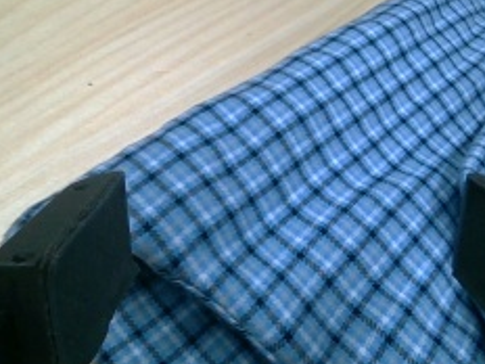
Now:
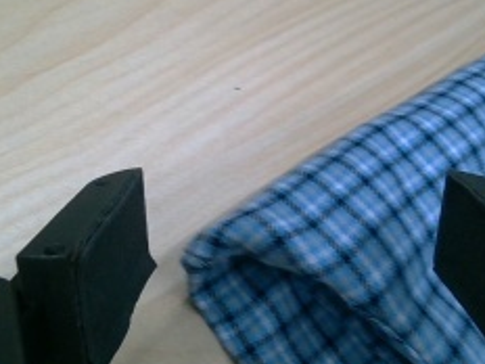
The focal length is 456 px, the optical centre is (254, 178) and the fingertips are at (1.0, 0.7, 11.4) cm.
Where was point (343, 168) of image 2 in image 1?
[162, 146]
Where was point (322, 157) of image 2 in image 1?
[146, 138]
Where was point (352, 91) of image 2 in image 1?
[207, 76]
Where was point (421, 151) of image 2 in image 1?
[247, 124]
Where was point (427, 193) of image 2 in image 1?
[250, 162]
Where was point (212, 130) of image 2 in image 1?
[61, 125]
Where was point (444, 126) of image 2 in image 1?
[271, 99]
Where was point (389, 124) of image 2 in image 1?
[219, 102]
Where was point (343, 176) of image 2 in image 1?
[160, 153]
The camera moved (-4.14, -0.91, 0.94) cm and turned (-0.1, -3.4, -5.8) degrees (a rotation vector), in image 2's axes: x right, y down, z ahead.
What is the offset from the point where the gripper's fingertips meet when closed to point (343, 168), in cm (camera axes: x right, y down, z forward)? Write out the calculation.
Match in image 1: (162, 146)
Lens distortion: small
With the camera's turn undone = (162, 146) rotated by (0.1, 3.4, 5.8) degrees = (193, 138)
Shift in x = 193 − 343 = -150 px
Pixels from centre = 193 − 254 = -61 px
Depth = (focal length × move right − pixels from centre × move ahead) / shift = (456 × (-4.14) − (-61) × 0.94) / (-150) = (-1887.84 − (-57.34)) / (-150) = -1830.5 / (-150) = 12.2 cm
Right of the camera = (x − centre x) × depth / focal length = (343 − 254) × 12.2 / 456 = 2.4 cm
Down from the camera = (y − centre y) × depth / focal length = (168 − 178) × 12.2 / 456 = -0.3 cm
Offset = (right, down, depth) − fingertips = (2.4, -0.3, 12.2) − (1.0, 0.7, 11.4) = (1.4, -1.0, 0.8) cm
Would closing now pinch that exact spot? maybe
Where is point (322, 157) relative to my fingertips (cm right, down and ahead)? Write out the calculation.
Match in image 1: (146, 138)
Lens distortion: small
With the camera's turn undone = (146, 138) rotated by (0.1, 3.4, 5.8) degrees = (179, 128)
Shift in x = 179 − 322 = -143 px
Pixels from centre = 179 − 254 = -75 px
Depth = (focal length × move right − pixels from centre × move ahead) / shift = (456 × (-4.14) − (-75) × 0.94) / (-143) = (-1887.84 − (-70.5)) / (-143) = -1817.34 / (-143) = 12.7 cm
Right of the camera = (x − centre x) × depth / focal length = (322 − 254) × 12.7 / 456 = 1.9 cm
Down from the camera = (y − centre y) × depth / focal length = (157 − 178) × 12.7 / 456 = -0.6 cm
Offset = (right, down, depth) − fingertips = (1.9, -0.6, 12.7) − (1.0, 0.7, 11.4) = (0.9, -1.3, 1.3) cm
Would closing now pinch that exact spot? no
